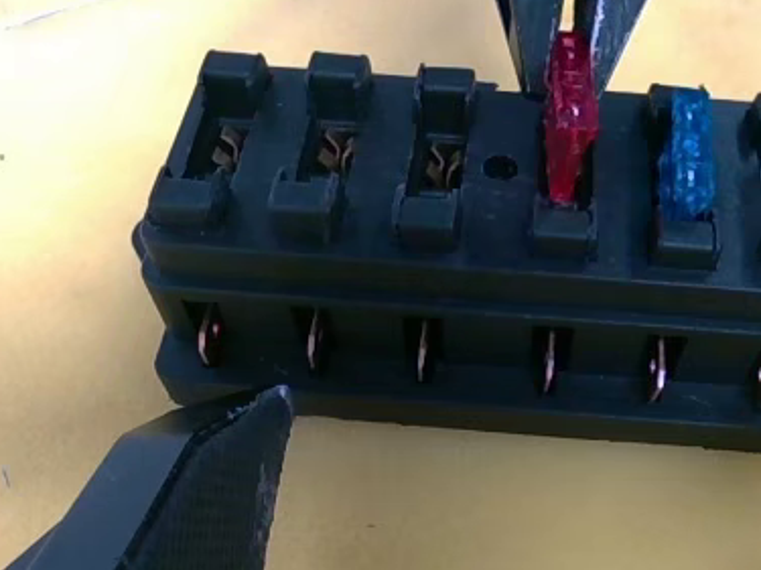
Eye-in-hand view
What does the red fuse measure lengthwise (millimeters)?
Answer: 21 mm
